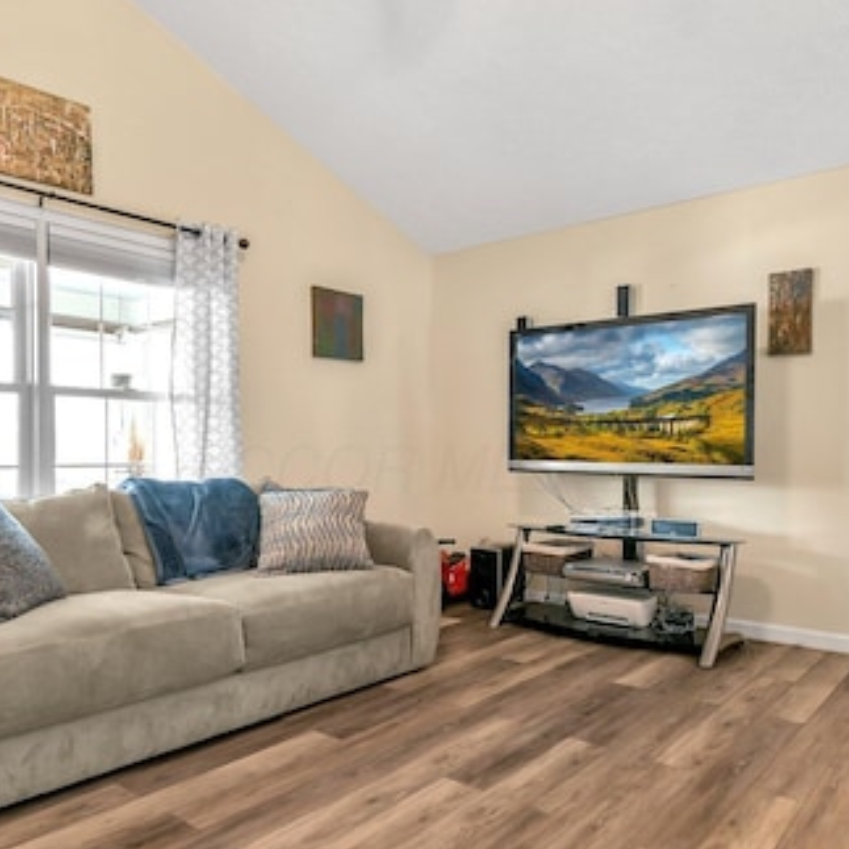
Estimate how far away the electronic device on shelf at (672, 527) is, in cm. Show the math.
Endpoints: (650, 525), (700, 529)
Physical size ≈ 24.4 cm
Apparent size = √((700 - 650)² + (529 - 525)²) = 50 px
Focal length ≈ 770 px
Depth = focal length × physical size / apparent size = 770 × 24.4 / 50 = 375.8 cm
